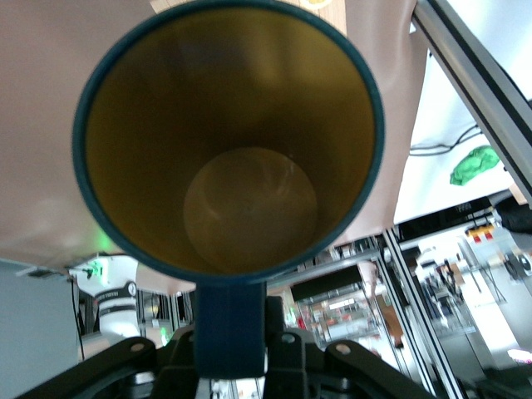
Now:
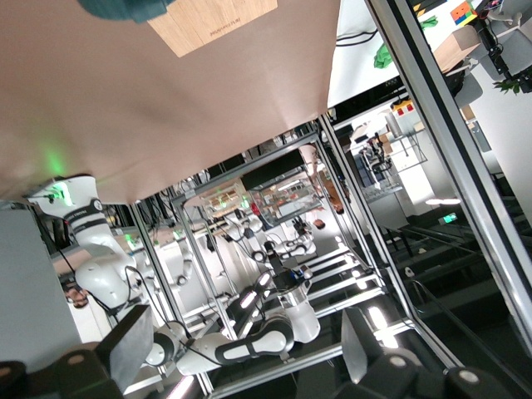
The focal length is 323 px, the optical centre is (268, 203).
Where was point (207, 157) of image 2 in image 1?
hidden
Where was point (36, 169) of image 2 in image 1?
[83, 241]
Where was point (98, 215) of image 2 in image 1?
[128, 300]
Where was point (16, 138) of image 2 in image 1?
[68, 205]
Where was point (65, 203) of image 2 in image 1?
[100, 281]
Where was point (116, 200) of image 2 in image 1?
[156, 288]
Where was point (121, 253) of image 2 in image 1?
hidden
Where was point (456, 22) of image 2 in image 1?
out of view
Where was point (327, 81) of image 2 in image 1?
[396, 193]
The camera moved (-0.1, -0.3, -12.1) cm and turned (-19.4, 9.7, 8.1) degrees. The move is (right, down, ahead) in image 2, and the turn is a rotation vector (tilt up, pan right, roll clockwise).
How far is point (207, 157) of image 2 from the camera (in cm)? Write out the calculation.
Match in image 1: hidden, so can't triangulate
Depth by eye ≈ 160.9 cm
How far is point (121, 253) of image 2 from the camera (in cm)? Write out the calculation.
Match in image 1: hidden, so can't triangulate
Depth by eye ≈ 117.3 cm
